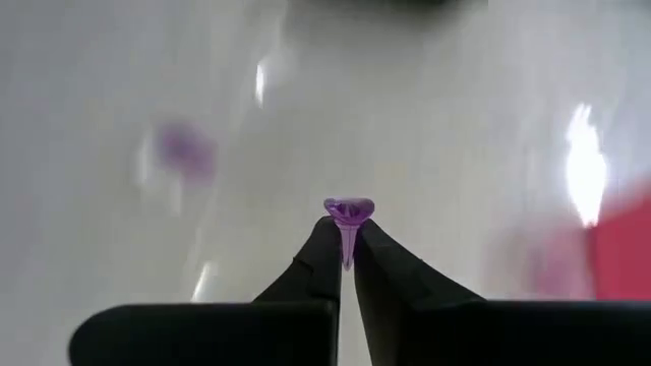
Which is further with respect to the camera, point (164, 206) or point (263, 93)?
point (263, 93)

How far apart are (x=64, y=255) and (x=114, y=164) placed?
0.06 meters

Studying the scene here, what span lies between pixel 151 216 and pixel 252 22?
0.551 feet

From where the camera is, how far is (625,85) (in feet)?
1.14

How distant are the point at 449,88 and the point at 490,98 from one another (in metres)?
0.04

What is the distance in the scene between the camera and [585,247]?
0.848ft

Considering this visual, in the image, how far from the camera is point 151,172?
20.2cm

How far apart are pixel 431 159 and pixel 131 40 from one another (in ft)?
0.77

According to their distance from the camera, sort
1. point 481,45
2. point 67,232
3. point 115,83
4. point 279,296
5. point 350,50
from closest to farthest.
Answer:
point 279,296, point 67,232, point 115,83, point 350,50, point 481,45

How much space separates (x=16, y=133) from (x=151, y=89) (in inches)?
3.06

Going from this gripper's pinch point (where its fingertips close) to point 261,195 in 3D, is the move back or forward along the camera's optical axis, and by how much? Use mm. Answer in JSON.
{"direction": "forward", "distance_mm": 104}

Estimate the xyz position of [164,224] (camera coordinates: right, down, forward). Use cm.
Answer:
(-9.3, 2.5, 19.3)

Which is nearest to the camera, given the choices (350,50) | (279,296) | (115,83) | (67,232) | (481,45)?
(279,296)

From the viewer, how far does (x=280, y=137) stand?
23.1 centimetres

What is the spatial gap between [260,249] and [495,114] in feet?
0.76

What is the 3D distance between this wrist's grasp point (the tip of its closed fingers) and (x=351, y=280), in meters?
0.11

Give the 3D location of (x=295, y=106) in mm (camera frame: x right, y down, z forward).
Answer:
(-21, -55, 244)

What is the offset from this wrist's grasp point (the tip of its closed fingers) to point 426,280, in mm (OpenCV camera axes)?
(10, 2, -42)

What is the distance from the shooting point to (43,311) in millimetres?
165

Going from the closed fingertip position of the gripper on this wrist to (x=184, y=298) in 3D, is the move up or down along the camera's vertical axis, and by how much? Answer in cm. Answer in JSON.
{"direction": "down", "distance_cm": 4.6}

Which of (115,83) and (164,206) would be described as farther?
(115,83)

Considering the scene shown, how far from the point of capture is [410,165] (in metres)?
0.25

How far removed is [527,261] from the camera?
0.794ft

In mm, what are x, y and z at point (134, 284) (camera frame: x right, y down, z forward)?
(-103, 56, 179)

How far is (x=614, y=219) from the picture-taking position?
240mm

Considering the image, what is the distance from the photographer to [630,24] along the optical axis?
1.294 feet
